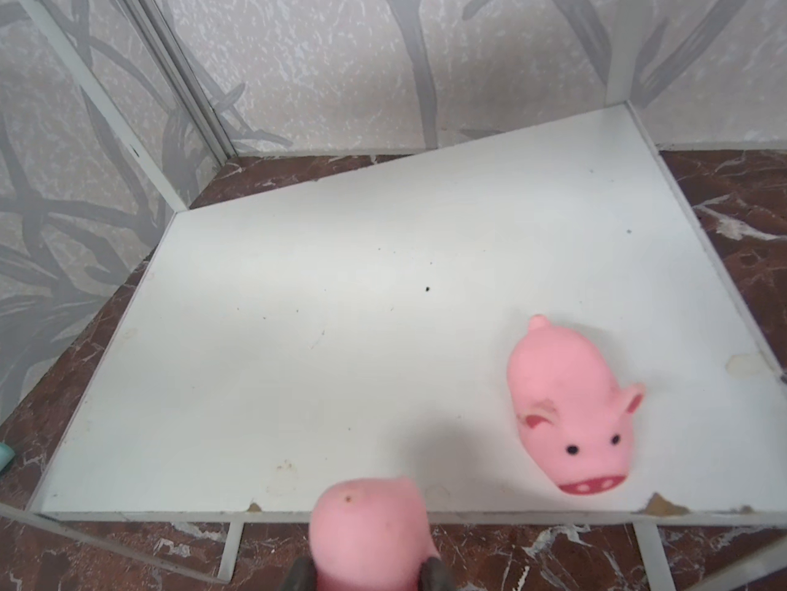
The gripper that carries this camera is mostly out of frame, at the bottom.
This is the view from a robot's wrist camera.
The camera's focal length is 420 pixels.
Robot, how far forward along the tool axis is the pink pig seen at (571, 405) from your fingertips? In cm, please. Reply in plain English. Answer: The remaining forward travel before the fingers are even with the pink pig seen at (571, 405) is 3.2 cm.
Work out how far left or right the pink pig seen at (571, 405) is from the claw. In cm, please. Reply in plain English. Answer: The side-to-side move that centers the gripper on the pink pig seen at (571, 405) is 5.9 cm to the right.
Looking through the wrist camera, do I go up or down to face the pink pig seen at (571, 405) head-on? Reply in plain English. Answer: The gripper, to aim squarely at the pink pig seen at (571, 405), must move in the image up.
